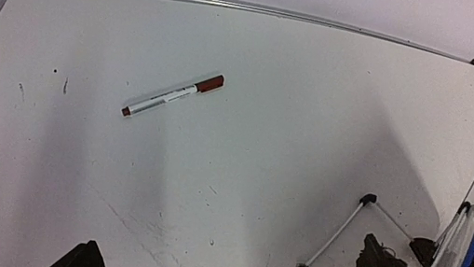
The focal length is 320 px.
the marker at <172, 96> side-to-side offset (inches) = left by 3.0
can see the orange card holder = No
